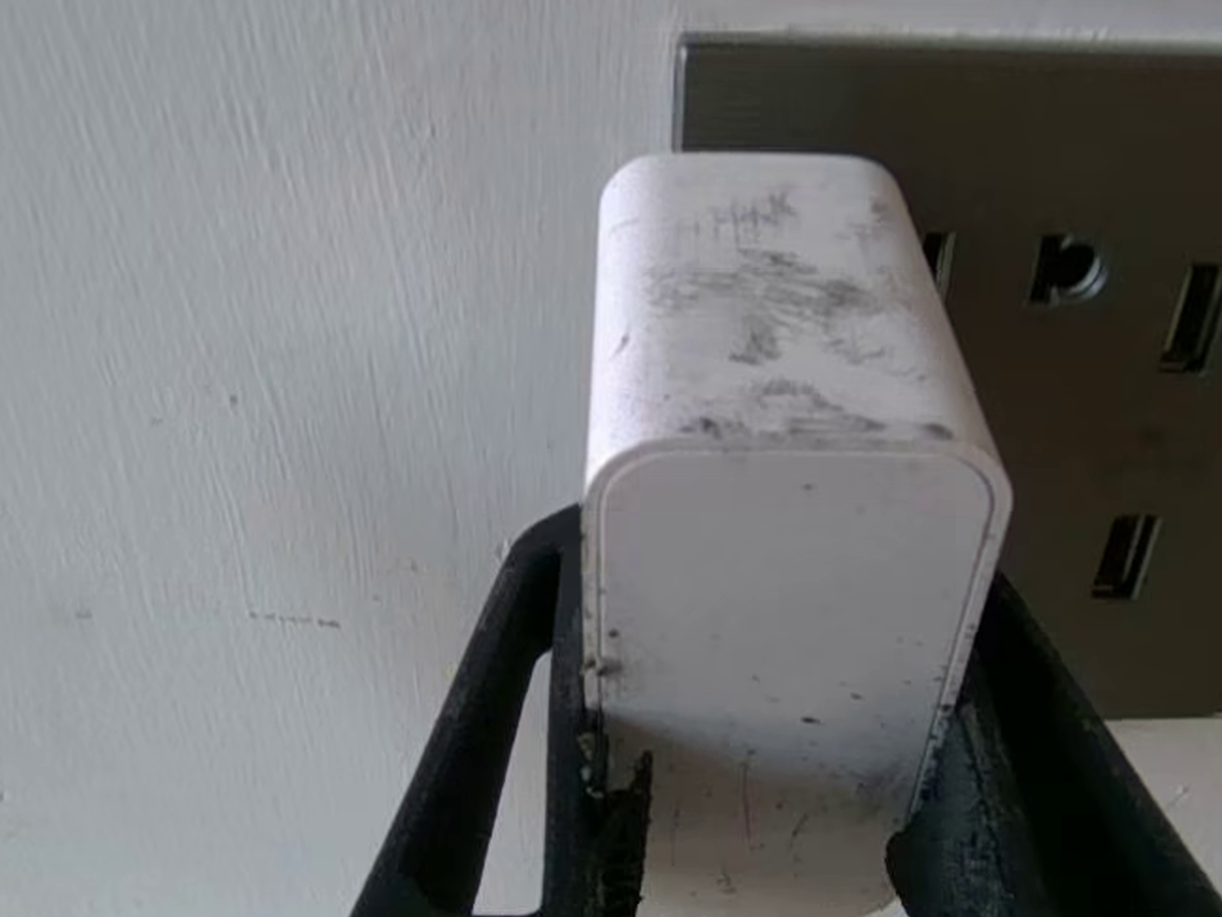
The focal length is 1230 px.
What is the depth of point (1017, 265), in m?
0.14
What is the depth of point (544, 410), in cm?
15.4
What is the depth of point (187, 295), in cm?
14.5
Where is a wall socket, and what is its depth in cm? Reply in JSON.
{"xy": [1188, 206], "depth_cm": 13.1}
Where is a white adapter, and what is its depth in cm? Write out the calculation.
Position in the image: (794, 504)
Opposite edges: (583, 537), (1000, 537)
Apparent size = 1000 − 583 = 417 px
Real size ≈ 3.0 cm
Distance = focal length × real size ÷ apparent size = 1230 × 3.0 ÷ 417 = 8.8 cm
